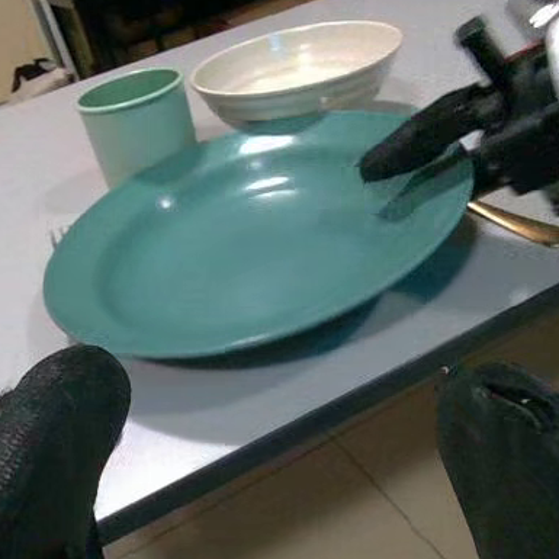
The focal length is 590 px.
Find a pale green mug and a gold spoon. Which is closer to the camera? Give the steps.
Pale green mug: at (135, 115), depth: about 37.1 cm
Gold spoon: at (546, 234), depth: about 30.0 cm
Depths: 30.0 < 37.1
Answer: gold spoon
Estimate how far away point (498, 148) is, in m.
0.26
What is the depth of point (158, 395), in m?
0.28
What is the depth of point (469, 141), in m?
0.34
